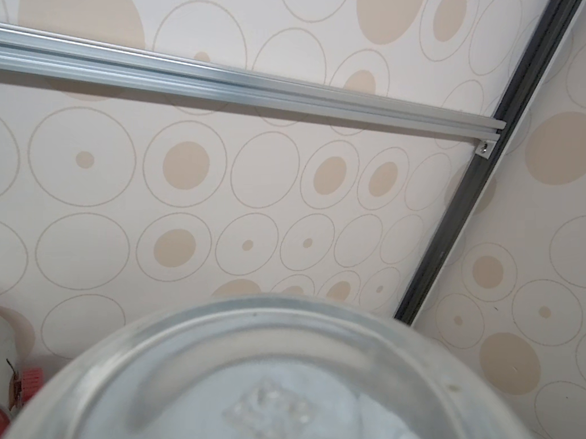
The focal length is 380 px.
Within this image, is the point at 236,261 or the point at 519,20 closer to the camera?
the point at 236,261

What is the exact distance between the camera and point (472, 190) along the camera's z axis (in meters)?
0.751

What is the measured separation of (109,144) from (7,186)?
10.9 centimetres

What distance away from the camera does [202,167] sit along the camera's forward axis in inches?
18.83

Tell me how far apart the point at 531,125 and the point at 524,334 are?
1.114ft

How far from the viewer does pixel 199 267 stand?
54.5 centimetres

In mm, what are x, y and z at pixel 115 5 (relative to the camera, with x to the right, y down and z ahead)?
(-164, -181, 358)

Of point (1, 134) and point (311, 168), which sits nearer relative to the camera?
point (1, 134)

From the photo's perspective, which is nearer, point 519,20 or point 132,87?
point 132,87

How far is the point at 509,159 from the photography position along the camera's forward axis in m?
0.722

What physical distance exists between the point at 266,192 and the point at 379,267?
0.326 m

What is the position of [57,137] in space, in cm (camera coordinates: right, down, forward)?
(-24.0, -7.7, 37.8)

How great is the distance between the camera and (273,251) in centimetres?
60.6

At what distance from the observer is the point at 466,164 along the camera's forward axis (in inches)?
29.32

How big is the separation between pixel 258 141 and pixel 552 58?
51.4 cm

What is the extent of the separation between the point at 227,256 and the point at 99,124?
24.7 cm

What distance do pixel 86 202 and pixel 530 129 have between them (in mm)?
705

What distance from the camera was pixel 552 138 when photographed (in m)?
0.668

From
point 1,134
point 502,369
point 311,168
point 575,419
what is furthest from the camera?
point 502,369

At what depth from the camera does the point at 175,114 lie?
1.417ft

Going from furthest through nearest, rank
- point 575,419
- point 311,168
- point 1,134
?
1. point 575,419
2. point 311,168
3. point 1,134

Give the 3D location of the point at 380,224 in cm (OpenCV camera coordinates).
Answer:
(15.5, 1.3, 70.4)

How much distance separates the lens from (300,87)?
462 millimetres
